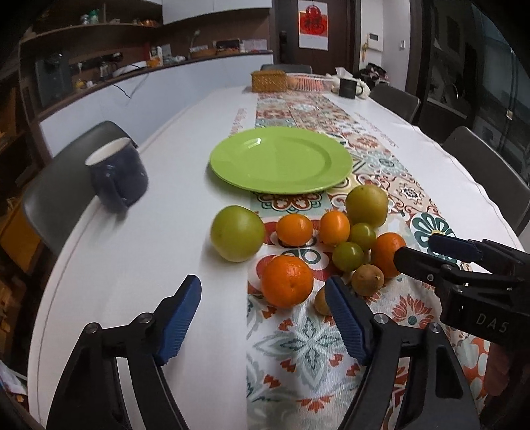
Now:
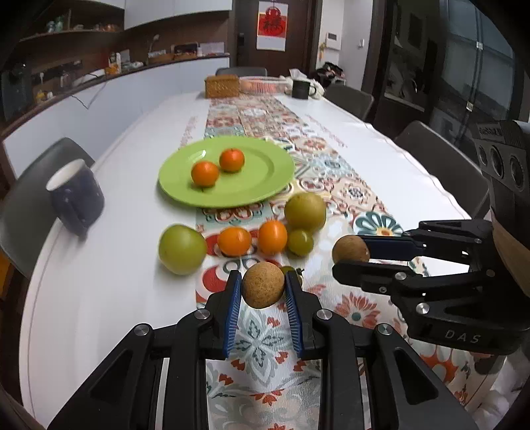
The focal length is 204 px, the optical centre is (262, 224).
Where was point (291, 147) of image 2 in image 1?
[345, 143]
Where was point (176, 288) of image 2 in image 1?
[226, 276]
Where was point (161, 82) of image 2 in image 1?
[204, 77]
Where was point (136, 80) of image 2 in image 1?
[179, 73]
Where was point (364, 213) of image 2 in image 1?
[420, 214]
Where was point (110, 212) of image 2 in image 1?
[155, 193]
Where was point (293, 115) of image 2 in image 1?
[343, 112]
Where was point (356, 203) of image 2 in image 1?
[412, 203]
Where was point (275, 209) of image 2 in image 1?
[334, 202]
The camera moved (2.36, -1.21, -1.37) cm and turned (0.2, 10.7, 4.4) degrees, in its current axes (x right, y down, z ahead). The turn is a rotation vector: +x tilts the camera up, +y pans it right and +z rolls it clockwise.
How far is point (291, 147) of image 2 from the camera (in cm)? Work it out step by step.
In image 1: (345, 143)
Lens distortion: too large to triangulate
Estimated depth ≈ 40.5 cm
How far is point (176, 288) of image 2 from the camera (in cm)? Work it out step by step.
In image 1: (226, 276)
Lens distortion: too large to triangulate
Estimated depth ≈ 18.2 cm
